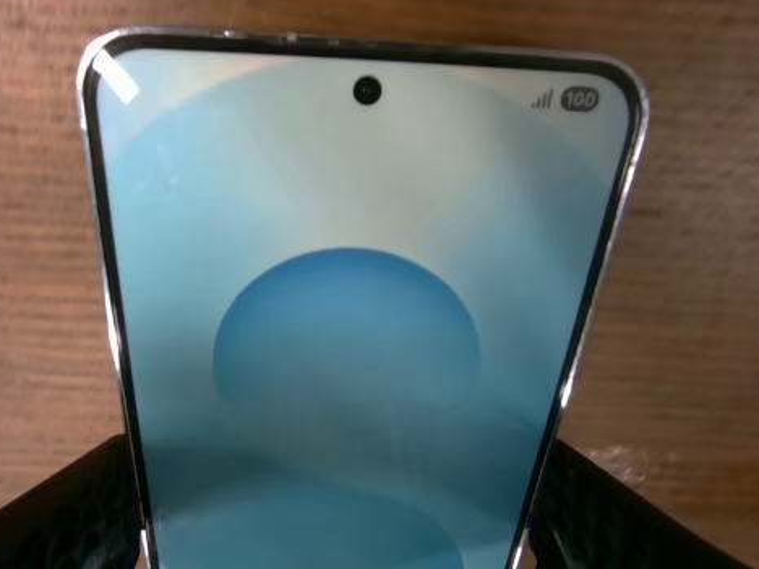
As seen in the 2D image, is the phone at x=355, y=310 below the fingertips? No.
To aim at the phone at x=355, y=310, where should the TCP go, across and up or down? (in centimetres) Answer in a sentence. Lining the jaws up with the phone at x=355, y=310 requires a translation of 0.3 cm to the right and 3.5 cm up.
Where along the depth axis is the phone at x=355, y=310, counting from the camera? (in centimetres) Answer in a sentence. In this image, the depth of the phone at x=355, y=310 is roughly 7.6 cm.
